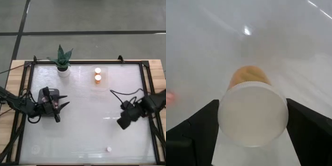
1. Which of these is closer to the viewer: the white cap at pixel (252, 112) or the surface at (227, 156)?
The white cap at pixel (252, 112).
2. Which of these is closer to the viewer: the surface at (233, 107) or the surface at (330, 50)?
The surface at (233, 107).
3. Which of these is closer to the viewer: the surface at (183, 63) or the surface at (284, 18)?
The surface at (284, 18).
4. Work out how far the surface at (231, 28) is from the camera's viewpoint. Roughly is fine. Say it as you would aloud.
Twenty-two centimetres.
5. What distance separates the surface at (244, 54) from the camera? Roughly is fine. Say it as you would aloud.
Twenty-three centimetres.
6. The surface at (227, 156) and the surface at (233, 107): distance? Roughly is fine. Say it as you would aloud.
Twenty-six centimetres.
